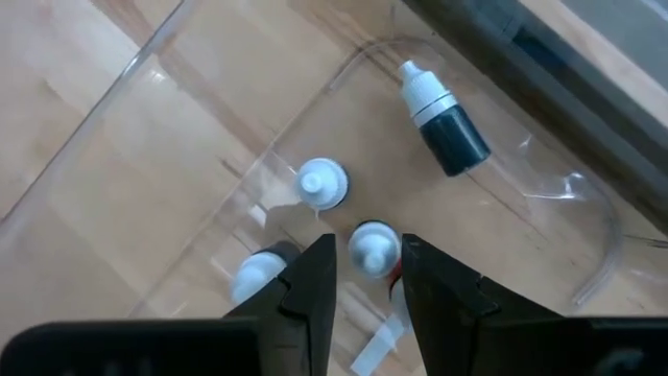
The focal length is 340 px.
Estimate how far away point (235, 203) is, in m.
0.16
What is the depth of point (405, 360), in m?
0.15
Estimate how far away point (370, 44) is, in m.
0.15
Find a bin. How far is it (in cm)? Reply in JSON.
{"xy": [157, 124], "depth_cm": 15.9}
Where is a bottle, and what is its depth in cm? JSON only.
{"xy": [373, 249], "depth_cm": 10.3}
